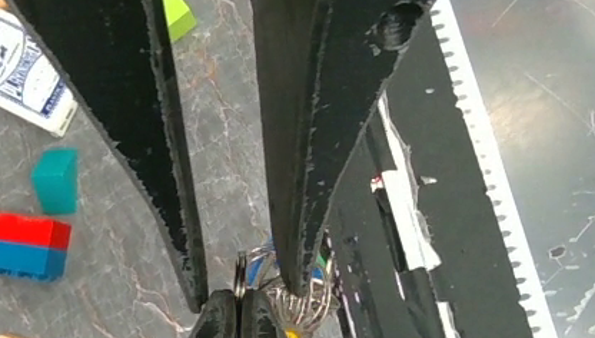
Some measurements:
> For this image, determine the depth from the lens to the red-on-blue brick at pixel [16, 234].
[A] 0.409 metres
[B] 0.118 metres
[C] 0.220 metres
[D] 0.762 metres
[A]
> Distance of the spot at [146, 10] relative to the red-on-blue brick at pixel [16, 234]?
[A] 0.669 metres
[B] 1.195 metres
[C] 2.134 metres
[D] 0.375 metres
[D]
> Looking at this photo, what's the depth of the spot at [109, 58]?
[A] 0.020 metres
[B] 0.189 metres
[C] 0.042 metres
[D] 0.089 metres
[D]
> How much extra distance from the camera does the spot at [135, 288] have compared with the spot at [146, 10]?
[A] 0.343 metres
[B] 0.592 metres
[A]
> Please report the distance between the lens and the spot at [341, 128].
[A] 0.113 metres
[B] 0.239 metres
[A]
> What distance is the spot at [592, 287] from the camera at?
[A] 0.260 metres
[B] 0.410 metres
[B]
